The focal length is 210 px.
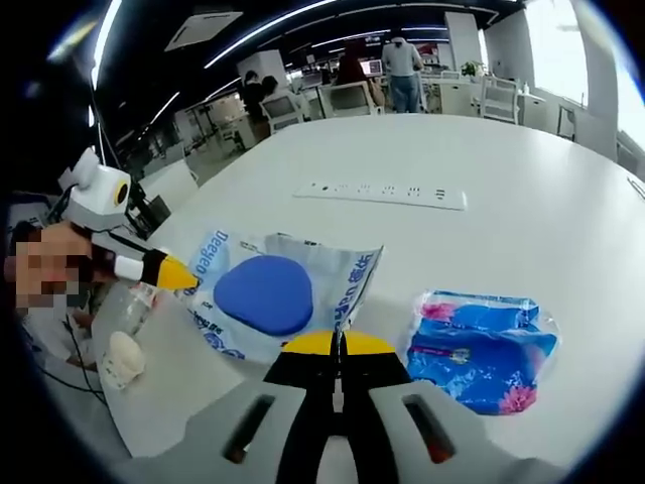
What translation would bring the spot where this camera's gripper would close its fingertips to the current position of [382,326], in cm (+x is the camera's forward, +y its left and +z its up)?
(5.0, -3.2, -2.8)

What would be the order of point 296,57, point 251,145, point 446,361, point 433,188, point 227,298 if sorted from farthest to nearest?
point 251,145
point 296,57
point 433,188
point 227,298
point 446,361

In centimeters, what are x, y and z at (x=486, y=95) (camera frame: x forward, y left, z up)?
(159.0, -177.3, 162.8)

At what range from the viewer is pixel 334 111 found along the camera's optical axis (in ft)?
6.37

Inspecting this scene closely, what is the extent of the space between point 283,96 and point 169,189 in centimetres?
168.5

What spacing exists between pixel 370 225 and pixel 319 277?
0.13 metres

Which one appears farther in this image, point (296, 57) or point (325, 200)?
point (296, 57)

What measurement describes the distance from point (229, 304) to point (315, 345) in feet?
0.40

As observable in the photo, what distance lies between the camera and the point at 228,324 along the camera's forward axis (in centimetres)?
16.2

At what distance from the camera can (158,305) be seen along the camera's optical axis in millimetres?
254

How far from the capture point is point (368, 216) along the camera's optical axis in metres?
0.29

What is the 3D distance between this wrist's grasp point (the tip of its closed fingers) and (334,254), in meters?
0.07

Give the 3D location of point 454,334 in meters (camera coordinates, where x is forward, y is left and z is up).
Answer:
(0.121, -0.084, -0.070)

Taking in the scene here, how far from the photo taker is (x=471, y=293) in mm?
173

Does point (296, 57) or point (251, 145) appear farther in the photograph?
point (251, 145)

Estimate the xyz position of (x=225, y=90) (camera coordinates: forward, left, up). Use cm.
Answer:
(397.1, 277.7, 368.8)

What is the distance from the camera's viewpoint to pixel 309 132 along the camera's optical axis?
2.445 feet

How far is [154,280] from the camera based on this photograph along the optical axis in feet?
0.52

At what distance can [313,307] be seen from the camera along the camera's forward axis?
0.15 m

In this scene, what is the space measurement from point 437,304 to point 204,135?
5.87 meters

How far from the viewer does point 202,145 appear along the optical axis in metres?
4.29

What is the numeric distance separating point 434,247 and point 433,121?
0.58 m

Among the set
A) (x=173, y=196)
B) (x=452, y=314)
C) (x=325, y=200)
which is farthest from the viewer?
(x=173, y=196)

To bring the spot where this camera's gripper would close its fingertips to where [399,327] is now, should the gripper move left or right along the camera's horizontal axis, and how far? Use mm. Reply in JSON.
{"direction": "right", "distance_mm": 47}

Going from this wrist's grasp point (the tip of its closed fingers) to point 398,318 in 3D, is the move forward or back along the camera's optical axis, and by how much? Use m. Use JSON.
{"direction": "forward", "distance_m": 0.051}

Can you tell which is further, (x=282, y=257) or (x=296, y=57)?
(x=296, y=57)

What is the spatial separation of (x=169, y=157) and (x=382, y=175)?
3.13 metres
